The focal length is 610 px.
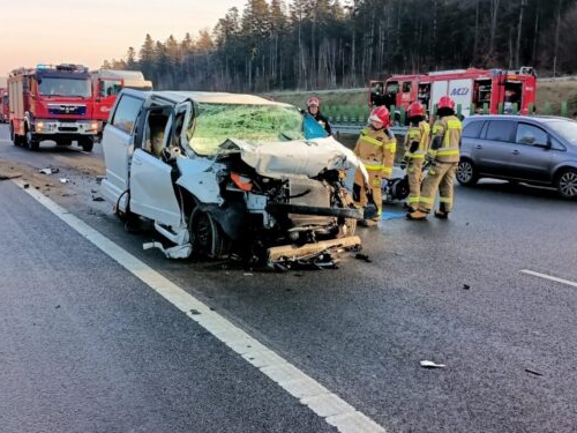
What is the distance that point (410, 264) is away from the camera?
669cm

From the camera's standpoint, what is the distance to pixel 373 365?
3.93m

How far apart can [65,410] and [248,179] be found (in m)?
3.28

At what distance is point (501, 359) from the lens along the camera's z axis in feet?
13.5

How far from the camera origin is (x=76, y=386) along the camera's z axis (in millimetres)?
3493

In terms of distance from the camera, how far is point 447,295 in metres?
5.60

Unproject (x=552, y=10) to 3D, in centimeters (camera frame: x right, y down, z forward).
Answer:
(2917, -2279, 6935)

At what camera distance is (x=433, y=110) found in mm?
31109

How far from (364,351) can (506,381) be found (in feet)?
2.94

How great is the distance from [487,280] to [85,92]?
18.5 m

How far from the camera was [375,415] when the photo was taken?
10.7 feet

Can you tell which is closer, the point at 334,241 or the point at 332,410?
the point at 332,410

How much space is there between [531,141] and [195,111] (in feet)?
27.1

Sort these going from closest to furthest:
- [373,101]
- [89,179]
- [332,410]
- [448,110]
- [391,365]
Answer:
[332,410] → [391,365] → [448,110] → [89,179] → [373,101]

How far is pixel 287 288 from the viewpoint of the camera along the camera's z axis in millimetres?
5634

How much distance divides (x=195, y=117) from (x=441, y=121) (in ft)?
14.6

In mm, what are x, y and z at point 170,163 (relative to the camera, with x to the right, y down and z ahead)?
(-1325, -594, 6746)

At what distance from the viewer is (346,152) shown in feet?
22.2

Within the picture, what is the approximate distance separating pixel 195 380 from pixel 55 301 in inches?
78.2

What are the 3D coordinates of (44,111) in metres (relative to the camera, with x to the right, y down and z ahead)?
(-8.41, -3.62, 20.51)

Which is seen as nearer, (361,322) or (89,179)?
(361,322)

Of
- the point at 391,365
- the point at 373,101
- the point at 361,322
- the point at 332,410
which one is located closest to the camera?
the point at 332,410

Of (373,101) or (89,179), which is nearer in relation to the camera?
(89,179)
